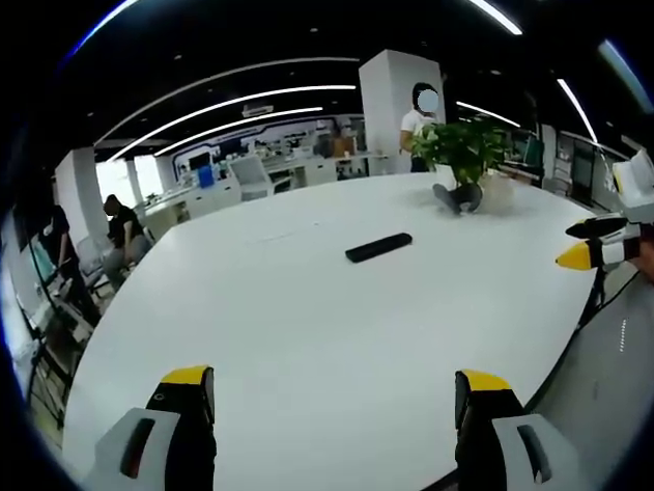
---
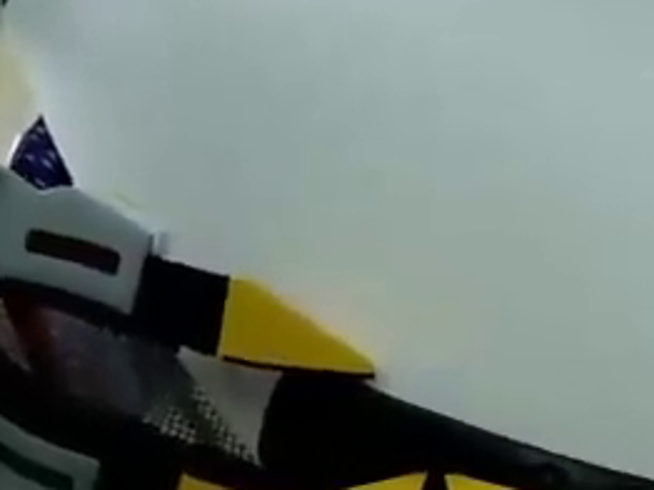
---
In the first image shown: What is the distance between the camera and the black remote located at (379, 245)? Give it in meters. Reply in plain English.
I'd say 0.437 meters.
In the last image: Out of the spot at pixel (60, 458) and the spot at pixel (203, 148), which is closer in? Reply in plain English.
Should be the spot at pixel (60, 458).
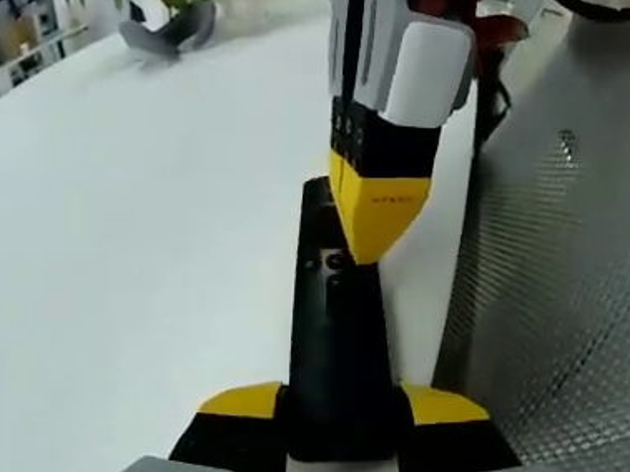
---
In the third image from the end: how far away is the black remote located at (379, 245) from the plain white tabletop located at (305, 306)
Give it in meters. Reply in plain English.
Around 0.205 meters, point to point.
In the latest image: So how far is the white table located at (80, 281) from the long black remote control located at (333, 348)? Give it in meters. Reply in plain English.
Around 0.161 meters, point to point.
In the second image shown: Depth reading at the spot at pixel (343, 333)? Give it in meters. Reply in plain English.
Maybe 0.166 meters.
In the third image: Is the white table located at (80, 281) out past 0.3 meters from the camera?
No.
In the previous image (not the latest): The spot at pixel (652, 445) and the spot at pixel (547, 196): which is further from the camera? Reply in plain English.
The spot at pixel (547, 196), I'd say.
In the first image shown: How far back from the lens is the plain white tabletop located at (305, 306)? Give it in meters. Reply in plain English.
0.317 meters or so.
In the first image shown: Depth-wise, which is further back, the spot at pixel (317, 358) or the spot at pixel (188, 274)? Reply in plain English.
The farther one is the spot at pixel (188, 274).
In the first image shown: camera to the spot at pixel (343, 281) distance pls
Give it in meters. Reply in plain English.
The depth is 0.360 meters.
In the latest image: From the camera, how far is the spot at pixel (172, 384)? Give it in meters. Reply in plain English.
Its depth is about 0.136 meters.
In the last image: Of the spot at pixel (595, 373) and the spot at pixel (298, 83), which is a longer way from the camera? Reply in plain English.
That would be the spot at pixel (298, 83).
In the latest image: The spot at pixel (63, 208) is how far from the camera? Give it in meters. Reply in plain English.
0.230 meters or so.
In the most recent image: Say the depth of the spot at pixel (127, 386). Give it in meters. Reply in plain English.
It's 0.134 meters away.
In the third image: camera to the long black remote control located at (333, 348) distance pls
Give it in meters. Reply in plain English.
Somewhere near 0.118 meters.
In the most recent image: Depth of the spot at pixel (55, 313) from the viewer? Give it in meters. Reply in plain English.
0.162 meters or so.
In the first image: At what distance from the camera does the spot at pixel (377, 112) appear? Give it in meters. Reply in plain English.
The camera is 2.811 meters from the spot at pixel (377, 112).
